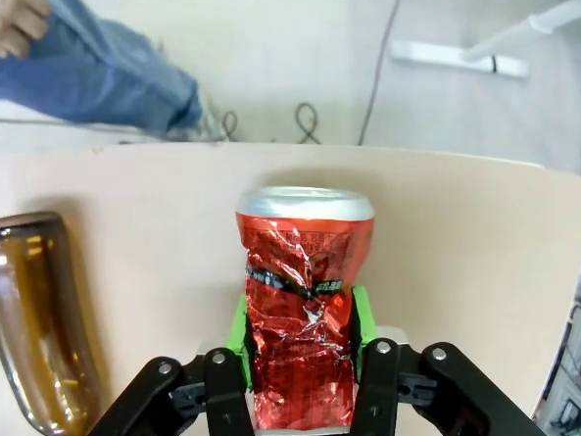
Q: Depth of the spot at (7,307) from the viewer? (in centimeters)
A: Roughly 12.2 centimeters from the viewpoint.
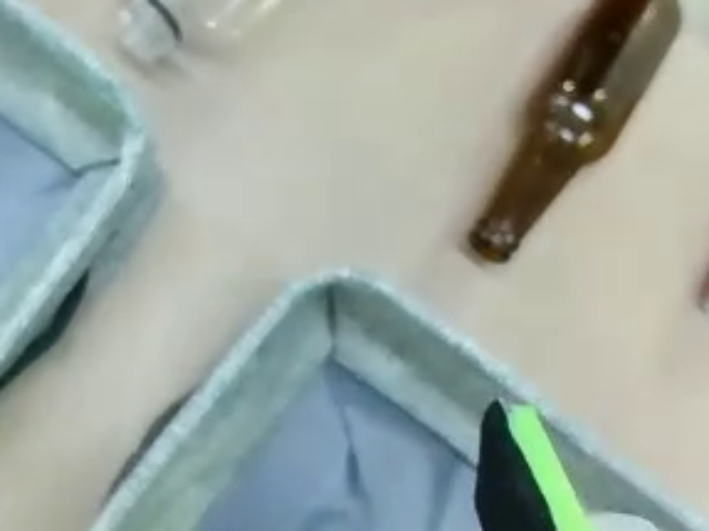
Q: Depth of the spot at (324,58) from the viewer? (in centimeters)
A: Roughly 49.4 centimeters from the viewpoint.
